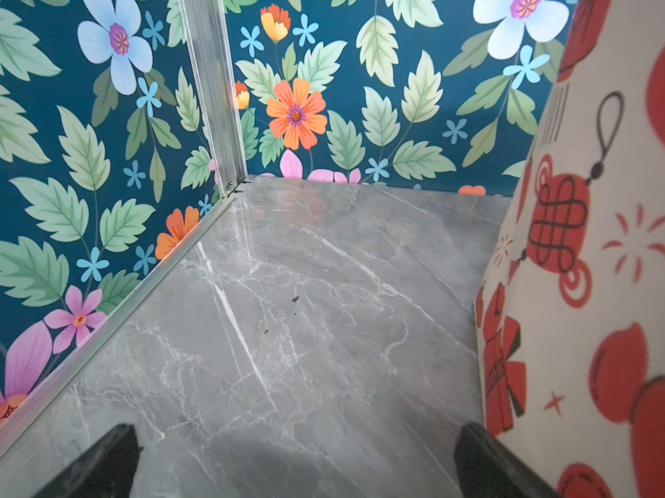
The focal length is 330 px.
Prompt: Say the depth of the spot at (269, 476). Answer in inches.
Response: The spot at (269, 476) sits about 6.8 in away.

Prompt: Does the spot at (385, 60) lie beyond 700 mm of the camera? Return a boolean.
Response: false

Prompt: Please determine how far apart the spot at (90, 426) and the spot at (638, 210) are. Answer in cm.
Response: It comes to 27.6 cm.

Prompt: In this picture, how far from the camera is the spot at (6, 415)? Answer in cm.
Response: 23.5 cm or so.

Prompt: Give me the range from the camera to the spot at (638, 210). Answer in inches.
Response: I'd say 3.9 in.

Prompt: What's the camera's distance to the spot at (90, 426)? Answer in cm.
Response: Depth: 18.7 cm.

